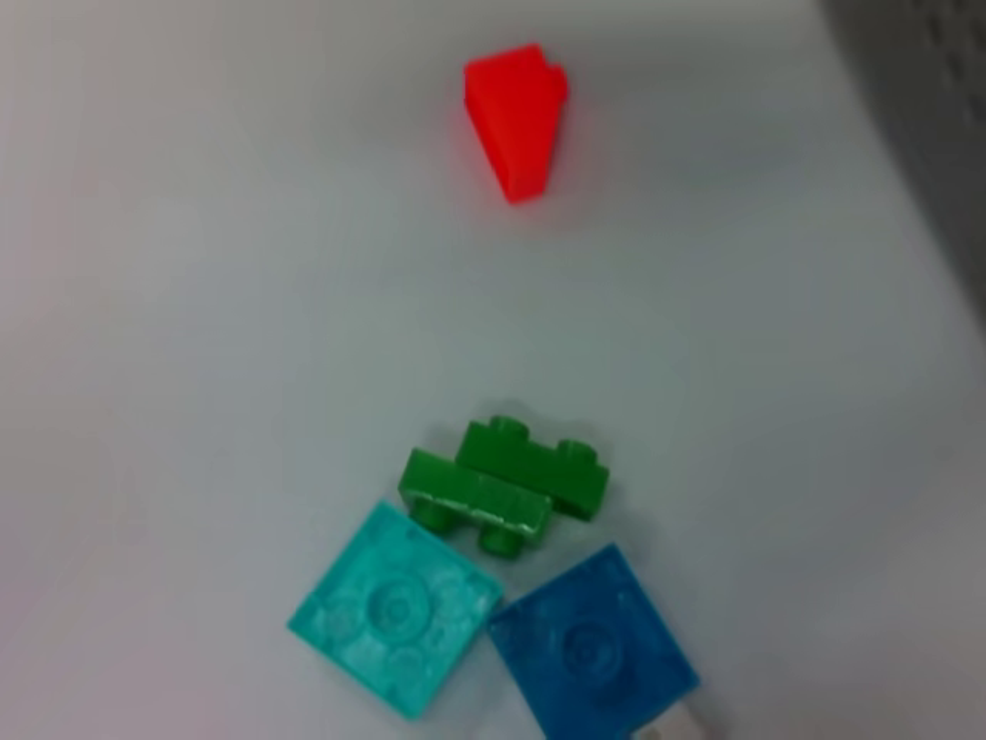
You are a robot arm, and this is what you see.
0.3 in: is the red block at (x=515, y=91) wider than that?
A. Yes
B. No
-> A
